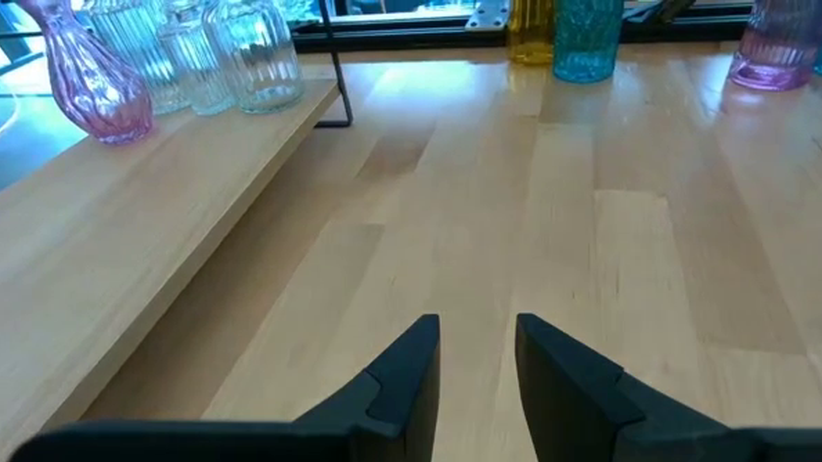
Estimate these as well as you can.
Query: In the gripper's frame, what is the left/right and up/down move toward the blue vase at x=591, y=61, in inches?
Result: 5.7 inches right and 3.3 inches up
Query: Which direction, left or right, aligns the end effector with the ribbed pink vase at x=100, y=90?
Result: left
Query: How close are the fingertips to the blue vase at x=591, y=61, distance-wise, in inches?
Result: about 16.5 inches
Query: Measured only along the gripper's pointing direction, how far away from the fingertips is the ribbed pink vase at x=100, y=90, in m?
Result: about 0.252 metres
